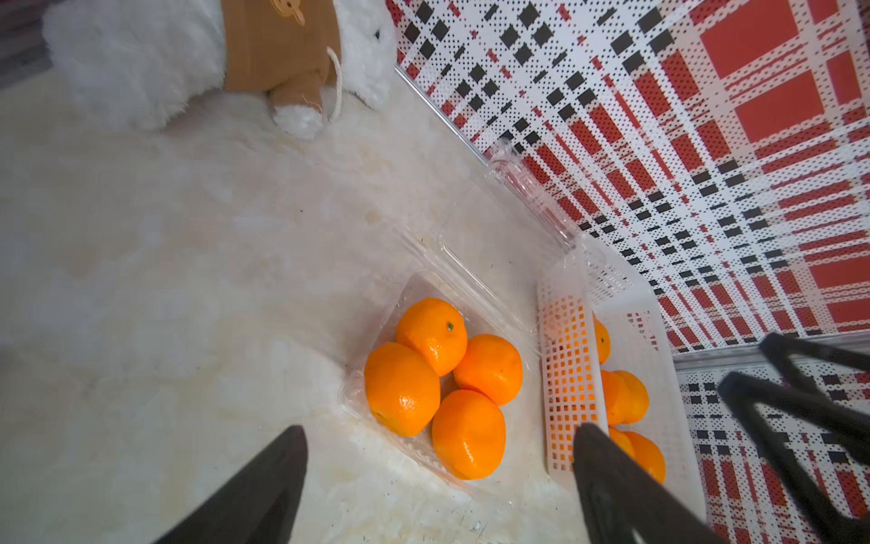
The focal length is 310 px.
Q1. To pick up the small round bright-orange fruit near (403,384), how wide is it across? I need it in centimeters. Digits only.
A1. 7.1

Q2. For this photo, is the orange near (469,431) or the white basket near (630,307) closer to the camera?
A2. orange

